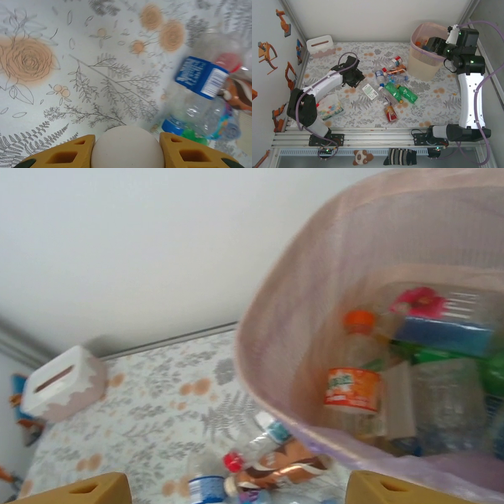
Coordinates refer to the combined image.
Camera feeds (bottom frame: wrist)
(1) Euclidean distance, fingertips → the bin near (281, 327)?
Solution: 23.2 centimetres
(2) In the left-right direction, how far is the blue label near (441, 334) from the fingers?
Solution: 20.6 centimetres to the right
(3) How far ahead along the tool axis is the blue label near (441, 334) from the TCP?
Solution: 24.4 centimetres
